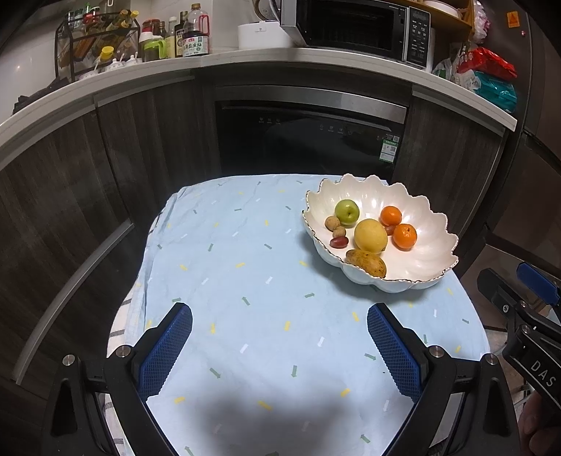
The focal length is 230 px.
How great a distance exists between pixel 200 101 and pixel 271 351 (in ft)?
2.456

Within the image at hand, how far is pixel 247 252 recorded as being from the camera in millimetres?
365

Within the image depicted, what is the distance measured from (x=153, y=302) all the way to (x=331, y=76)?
0.641 m

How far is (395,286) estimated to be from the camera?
253 millimetres

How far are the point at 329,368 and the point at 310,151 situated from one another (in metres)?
0.592

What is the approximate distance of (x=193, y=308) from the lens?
0.915 feet

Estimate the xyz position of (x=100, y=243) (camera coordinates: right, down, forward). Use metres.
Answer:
(-0.448, 0.029, 0.425)

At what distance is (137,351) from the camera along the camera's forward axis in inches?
2.45

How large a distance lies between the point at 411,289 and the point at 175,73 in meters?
0.774

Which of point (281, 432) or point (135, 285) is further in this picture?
point (135, 285)

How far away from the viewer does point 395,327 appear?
8.1 cm

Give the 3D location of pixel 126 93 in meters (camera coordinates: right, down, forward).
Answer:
(-0.364, -0.330, 0.368)

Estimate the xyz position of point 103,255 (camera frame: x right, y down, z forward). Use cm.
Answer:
(-45.0, 6.2, 43.8)

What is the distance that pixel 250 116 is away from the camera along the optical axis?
0.644 metres

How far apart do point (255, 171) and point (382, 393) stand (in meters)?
0.735

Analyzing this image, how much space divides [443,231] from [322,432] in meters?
0.382

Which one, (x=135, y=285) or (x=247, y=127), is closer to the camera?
(x=135, y=285)

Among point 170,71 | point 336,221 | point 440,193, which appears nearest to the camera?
point 336,221

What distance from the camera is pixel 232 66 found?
544 millimetres

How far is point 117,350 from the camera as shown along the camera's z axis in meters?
0.060

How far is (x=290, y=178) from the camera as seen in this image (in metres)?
0.556

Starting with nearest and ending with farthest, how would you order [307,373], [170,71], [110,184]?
[307,373], [110,184], [170,71]

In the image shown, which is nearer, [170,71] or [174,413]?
[174,413]
